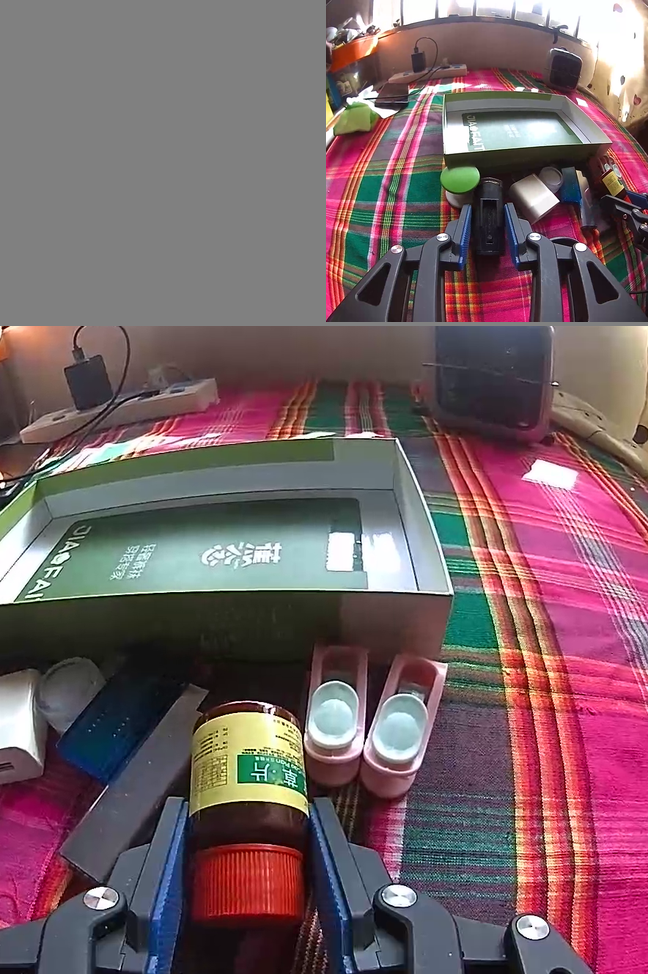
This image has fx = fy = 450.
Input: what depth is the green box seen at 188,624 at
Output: 6.2 inches.
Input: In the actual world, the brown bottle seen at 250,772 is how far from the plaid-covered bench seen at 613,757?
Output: 5.3 inches.
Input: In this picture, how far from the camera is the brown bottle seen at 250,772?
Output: 4.1 inches.
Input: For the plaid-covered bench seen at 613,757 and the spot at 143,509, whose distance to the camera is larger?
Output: The spot at 143,509.
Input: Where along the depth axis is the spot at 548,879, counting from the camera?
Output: 4.4 inches.
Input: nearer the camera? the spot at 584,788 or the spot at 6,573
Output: The spot at 584,788.
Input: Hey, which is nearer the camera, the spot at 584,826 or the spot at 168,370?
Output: The spot at 584,826.
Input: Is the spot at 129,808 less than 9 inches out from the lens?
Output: Yes.
